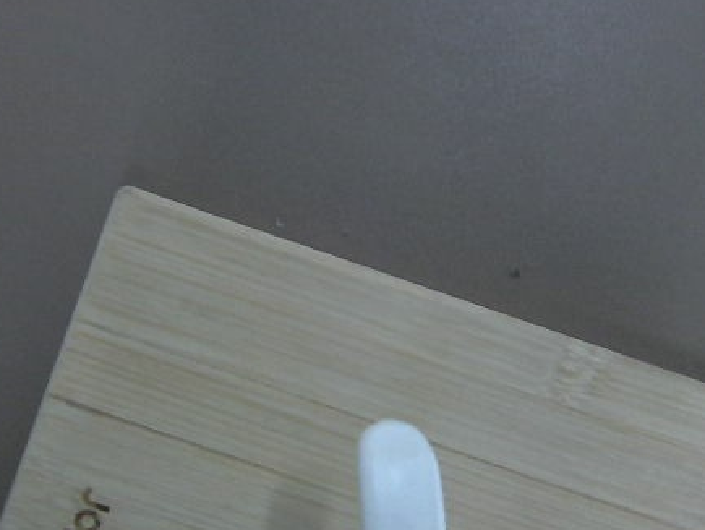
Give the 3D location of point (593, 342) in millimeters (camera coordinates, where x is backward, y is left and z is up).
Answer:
(-237, -76, -24)

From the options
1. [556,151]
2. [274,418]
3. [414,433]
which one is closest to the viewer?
[414,433]

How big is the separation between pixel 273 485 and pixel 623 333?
4.63 inches

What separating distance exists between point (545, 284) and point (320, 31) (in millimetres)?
107

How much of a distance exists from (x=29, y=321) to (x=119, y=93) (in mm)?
76

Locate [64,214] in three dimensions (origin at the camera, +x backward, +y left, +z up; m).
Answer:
(-0.232, 0.090, 0.016)

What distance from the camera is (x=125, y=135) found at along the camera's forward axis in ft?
0.764

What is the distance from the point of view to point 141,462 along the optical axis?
215 millimetres

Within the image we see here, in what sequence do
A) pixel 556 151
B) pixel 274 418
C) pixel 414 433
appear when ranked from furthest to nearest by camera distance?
pixel 556 151 → pixel 274 418 → pixel 414 433

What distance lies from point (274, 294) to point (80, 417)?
6.6 centimetres

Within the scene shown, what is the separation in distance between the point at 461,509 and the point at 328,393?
51mm

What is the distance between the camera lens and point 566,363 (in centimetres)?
22.1

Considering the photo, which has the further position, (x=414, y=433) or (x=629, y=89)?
(x=629, y=89)

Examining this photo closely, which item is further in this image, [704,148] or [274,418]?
[704,148]

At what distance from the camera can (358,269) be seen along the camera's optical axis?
0.219m

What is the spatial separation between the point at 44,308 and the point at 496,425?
141 mm

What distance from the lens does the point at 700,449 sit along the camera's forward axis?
0.222 metres

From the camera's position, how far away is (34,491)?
0.214 m

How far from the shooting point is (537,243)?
23.7 cm

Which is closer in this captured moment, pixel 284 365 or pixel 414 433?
pixel 414 433

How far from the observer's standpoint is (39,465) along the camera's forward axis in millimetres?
214

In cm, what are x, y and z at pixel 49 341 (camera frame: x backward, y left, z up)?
(-23.0, 9.4, -2.3)

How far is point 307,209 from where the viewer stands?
0.770 ft
